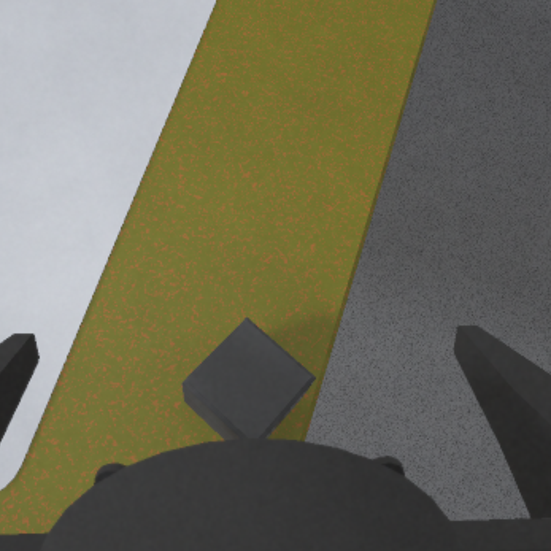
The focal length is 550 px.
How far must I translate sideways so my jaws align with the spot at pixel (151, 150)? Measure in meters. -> 0.040 meters left
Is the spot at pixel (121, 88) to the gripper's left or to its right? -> Left
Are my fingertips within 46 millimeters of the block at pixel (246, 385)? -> Yes
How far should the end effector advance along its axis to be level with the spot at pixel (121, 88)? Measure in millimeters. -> About 147 millimeters
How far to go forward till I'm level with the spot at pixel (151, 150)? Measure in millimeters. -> About 122 millimeters
